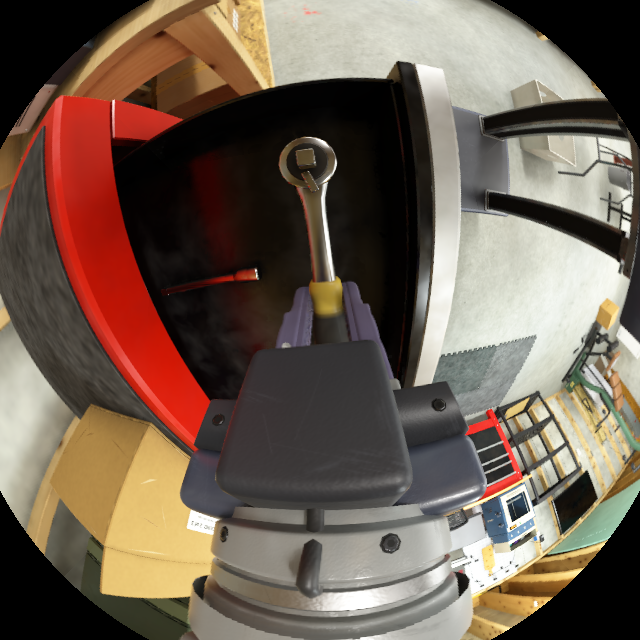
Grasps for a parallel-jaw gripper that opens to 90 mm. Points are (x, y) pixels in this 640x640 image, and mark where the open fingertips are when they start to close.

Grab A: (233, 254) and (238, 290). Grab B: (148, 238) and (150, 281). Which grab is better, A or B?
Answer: A

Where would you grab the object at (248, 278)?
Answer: [[223, 260], [233, 291]]

